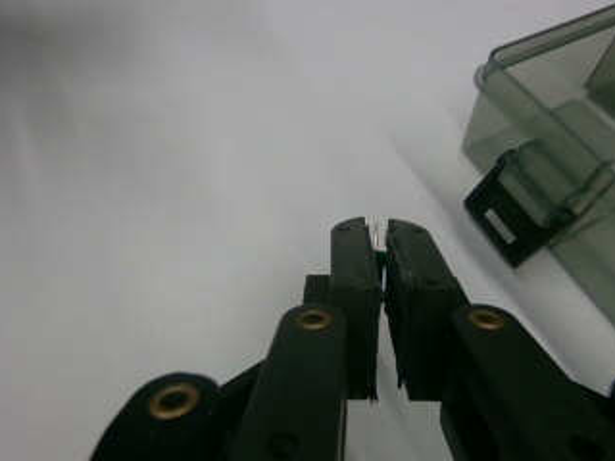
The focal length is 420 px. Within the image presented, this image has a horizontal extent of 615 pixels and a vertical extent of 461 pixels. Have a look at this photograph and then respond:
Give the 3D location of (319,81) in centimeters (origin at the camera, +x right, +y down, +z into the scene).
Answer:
(0.6, -6.4, 17.8)

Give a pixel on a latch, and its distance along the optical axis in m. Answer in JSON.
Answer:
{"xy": [512, 218], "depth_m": 0.120}

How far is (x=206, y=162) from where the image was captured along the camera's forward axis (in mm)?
161

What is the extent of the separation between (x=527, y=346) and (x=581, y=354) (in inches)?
2.87

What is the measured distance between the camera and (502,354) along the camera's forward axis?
5.9 cm

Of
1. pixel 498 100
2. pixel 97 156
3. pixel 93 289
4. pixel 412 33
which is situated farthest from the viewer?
pixel 412 33

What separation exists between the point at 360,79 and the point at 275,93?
0.036m

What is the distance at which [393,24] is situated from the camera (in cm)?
19.5

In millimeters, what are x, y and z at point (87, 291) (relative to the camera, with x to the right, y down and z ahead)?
(-69, 19, 138)

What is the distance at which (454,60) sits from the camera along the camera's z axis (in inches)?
7.09

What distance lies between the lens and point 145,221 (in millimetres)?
149

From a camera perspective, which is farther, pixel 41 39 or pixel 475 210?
pixel 41 39

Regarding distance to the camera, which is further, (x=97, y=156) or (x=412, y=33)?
(x=412, y=33)

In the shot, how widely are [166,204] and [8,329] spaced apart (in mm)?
59

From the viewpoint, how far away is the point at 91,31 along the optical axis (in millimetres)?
206

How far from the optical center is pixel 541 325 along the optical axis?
0.391 feet

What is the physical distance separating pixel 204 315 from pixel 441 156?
10.0 cm

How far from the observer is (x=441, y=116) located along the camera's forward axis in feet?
0.537
